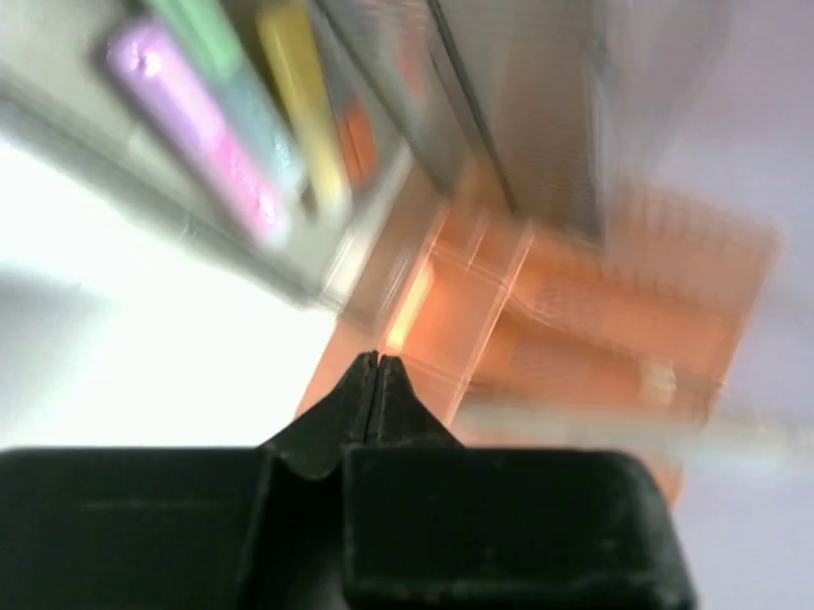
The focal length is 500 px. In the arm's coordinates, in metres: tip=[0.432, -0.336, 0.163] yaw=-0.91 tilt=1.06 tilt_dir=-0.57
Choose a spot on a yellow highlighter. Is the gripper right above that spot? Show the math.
Yellow highlighter: at (284, 26)
Going straight down, the gripper lands at: (108, 257)
Gap right in the image ≈ 0.088 m
Gap up in the image ≈ 0.080 m
Image right, in the arm's axes = (cos(yaw), sin(yaw)) = (cos(-0.91), sin(-0.91)) = (0.614, -0.790)
Image up, in the arm's axes = (-sin(yaw), cos(yaw)) = (0.790, 0.614)
Move = gap right * image right + gap up * image up = 0.088 * (0.614, -0.790) + 0.080 * (0.790, 0.614) = (0.117, -0.020) m
Target = tip + move = (0.432, -0.336) + (0.117, -0.020) = (0.549, -0.356) m
Distance to move = sqrt(0.117^2 + (-0.020)^2) = 0.119 m
Lined up (within 0.02 m)? 0.119 >= 0.02, so no
